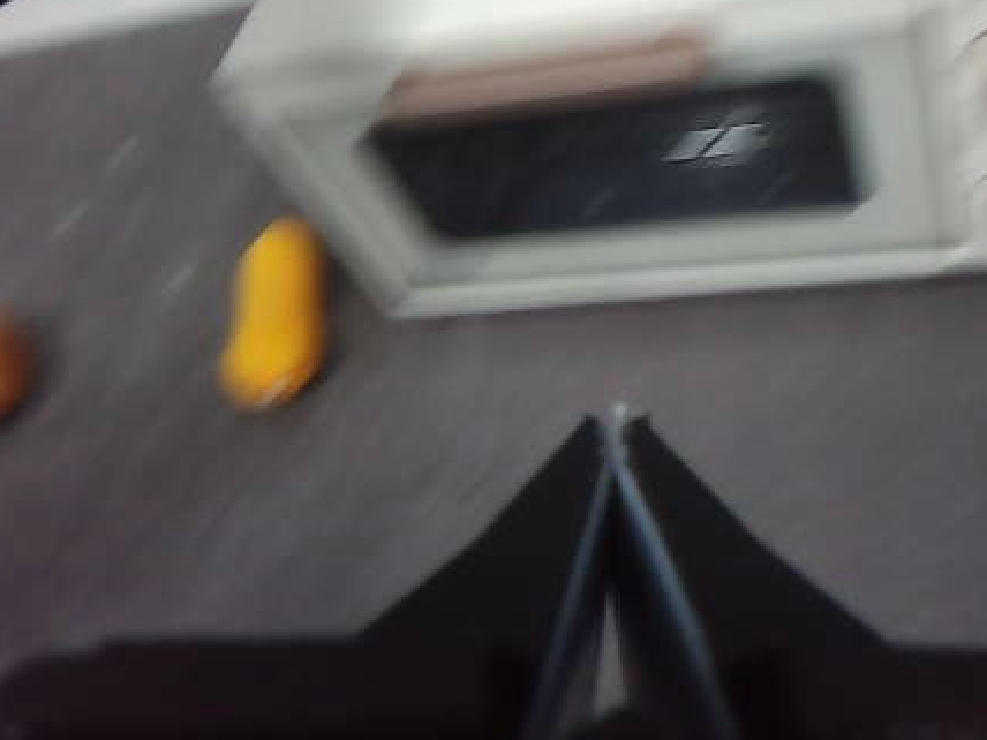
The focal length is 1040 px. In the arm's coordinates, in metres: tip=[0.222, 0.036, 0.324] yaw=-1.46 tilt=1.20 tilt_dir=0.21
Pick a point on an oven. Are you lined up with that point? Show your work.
Oven: pixel (697, 81)
Going straight down, the gripper lands: below the image
Gap right in the image ≈ 0.001 m
Gap up in the image ≈ 0.246 m
Image right, in the arm's axes = (cos(yaw), sin(yaw)) = (cos(-1.46), sin(-1.46)) = (0.111, -0.994)
Image up, in the arm's axes = (-sin(yaw), cos(yaw)) = (0.994, 0.111)
Move = gap right * image right + gap up * image up = 0.001 * (0.111, -0.994) + 0.246 * (0.994, 0.111) = (0.245, 0.026) m
Goal = tip + move = (0.222, 0.036) + (0.245, 0.026) = (0.467, 0.062) m
Distance to move = sqrt(0.245^2 + 0.026^2) = 0.246 m
Lined up (within 0.02 m)? 0.246 >= 0.02, so no
